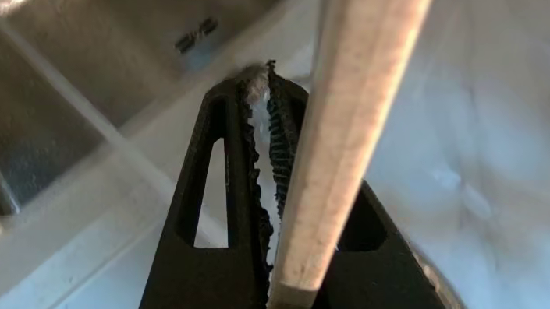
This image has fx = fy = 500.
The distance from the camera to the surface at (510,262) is 55.3 centimetres.
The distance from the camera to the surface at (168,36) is 48.2 centimetres.
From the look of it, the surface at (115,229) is 53.9 centimetres from the camera.
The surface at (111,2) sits 48.8 centimetres from the camera.
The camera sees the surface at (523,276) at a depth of 54.9 centimetres.
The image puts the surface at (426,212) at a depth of 56.6 centimetres.
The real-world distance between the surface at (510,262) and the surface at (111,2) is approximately 48.7 centimetres.
